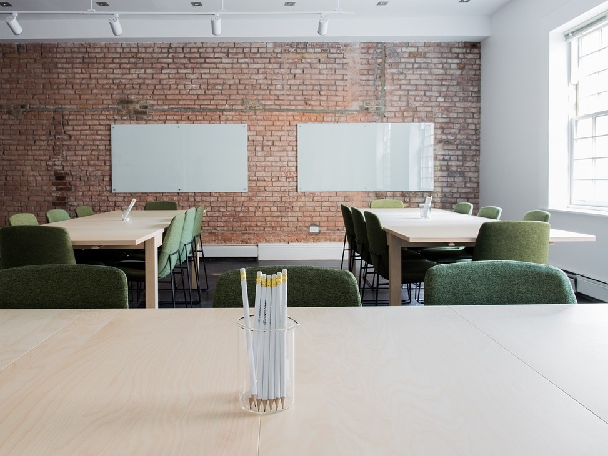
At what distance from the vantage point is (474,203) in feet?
26.9

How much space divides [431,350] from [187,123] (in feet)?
23.1

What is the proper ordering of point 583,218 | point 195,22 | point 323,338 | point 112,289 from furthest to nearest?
point 195,22, point 583,218, point 112,289, point 323,338

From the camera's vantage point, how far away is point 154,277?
3474 millimetres

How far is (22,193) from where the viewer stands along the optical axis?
767cm

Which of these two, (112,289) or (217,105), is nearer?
(112,289)

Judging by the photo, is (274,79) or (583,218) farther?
(274,79)

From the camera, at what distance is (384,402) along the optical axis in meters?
0.93

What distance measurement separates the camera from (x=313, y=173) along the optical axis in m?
7.91

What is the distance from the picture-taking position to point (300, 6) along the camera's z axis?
7.04 meters

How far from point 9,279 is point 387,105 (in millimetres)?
6897

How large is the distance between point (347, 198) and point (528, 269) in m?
6.17

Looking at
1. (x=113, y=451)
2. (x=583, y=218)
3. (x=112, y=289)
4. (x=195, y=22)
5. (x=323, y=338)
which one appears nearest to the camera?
(x=113, y=451)

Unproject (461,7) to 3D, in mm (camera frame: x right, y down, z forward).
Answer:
(2115, -2982, 7204)

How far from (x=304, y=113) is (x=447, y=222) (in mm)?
4014

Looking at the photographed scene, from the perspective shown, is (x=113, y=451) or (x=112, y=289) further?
(x=112, y=289)

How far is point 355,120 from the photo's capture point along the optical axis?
25.9 feet

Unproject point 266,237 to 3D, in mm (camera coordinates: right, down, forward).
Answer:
(-578, 138, 7960)

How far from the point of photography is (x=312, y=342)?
1.29 meters

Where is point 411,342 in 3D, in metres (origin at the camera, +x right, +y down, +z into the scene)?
(0.26, 0.28, 1.30)

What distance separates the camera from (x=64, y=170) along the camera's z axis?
303 inches

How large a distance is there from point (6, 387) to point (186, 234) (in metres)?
3.78

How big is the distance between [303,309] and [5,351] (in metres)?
0.82
